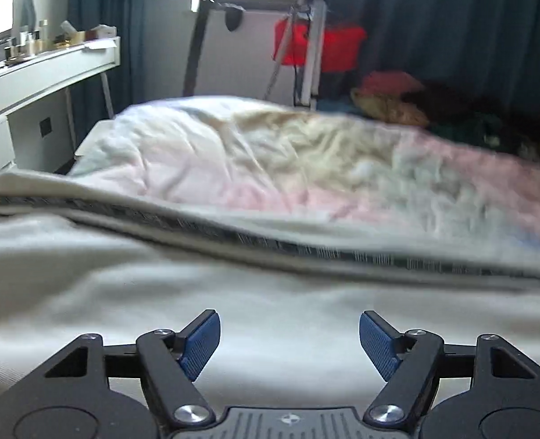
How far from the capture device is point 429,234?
421mm

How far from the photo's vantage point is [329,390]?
0.662 ft

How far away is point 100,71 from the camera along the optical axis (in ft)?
4.697

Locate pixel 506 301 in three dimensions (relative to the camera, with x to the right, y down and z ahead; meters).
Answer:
(0.239, 0.080, 0.271)

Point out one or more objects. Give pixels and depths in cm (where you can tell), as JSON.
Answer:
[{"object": "stand", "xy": [314, 48], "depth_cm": 108.7}, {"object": "white desk", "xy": [19, 77]}, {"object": "white garment", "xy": [243, 283], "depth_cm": 29.4}, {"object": "crumpled pale duvet", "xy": [333, 167], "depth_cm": 53.3}]

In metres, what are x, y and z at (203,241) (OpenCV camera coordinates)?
(-0.065, 0.021, 0.322)

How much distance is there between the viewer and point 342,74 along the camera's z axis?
5.090 ft

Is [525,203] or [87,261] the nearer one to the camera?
[87,261]

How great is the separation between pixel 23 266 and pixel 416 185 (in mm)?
553

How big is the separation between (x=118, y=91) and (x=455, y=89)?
1.818 meters

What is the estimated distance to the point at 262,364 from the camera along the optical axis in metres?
0.221

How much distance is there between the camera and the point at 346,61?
4.069ft

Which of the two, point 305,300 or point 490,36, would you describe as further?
point 490,36

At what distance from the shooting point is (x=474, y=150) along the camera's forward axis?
632mm

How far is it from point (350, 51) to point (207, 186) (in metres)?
1.087

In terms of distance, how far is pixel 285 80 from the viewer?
1296 mm

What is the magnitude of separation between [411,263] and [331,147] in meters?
0.322

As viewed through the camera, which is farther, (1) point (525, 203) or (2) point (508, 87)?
(2) point (508, 87)
